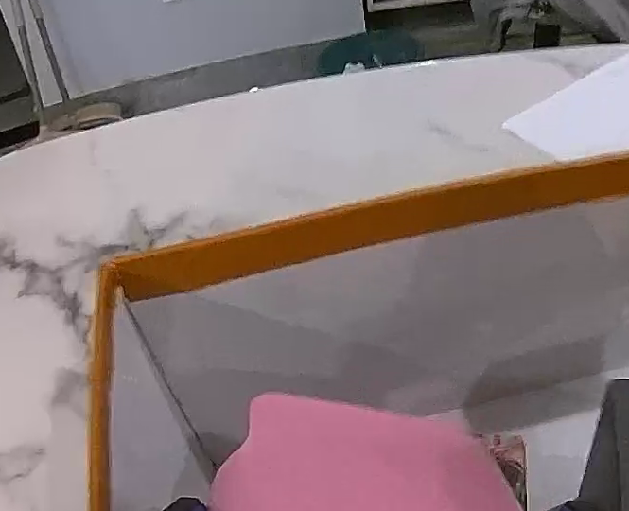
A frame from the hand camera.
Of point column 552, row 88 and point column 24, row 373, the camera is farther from point column 552, row 88.
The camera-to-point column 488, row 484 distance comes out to 14.3 centimeters.
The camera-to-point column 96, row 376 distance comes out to 16.1 centimeters.
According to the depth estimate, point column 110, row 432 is 15.8 centimeters from the camera.
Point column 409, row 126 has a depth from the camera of 40.8 centimeters.
